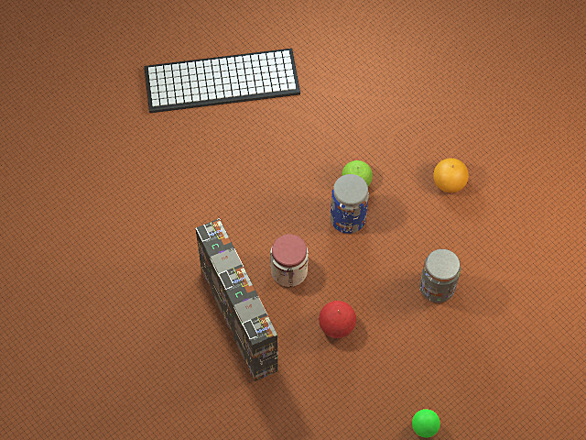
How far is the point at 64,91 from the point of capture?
2845mm

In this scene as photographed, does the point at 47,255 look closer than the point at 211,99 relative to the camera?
Yes

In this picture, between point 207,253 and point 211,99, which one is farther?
point 211,99

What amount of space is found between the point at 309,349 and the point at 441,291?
0.30 m

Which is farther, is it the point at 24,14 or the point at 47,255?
the point at 24,14

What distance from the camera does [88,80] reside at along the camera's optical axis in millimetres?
2860

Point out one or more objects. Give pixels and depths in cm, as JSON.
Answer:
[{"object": "keyboard", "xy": [221, 80], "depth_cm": 284.2}, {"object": "box", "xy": [237, 300], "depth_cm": 237.3}]

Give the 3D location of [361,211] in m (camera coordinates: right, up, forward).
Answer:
(0.147, 0.019, 2.588)

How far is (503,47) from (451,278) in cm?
70.8

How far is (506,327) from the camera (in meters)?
2.56

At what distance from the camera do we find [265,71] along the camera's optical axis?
2854mm

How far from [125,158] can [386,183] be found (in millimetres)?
601

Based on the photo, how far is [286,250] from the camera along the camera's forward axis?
2527mm

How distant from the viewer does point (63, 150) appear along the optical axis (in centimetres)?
276.6

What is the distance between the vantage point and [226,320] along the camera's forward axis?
2.54m

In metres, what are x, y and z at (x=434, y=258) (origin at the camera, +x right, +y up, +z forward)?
(0.296, -0.080, 2.512)

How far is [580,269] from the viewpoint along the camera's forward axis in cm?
263.0

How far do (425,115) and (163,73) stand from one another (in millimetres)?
628
